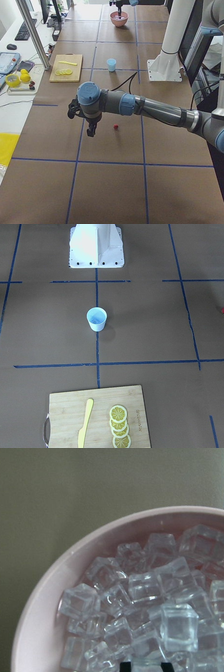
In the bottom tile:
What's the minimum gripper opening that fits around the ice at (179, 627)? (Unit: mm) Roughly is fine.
25

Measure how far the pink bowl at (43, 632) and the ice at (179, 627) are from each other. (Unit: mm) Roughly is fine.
94

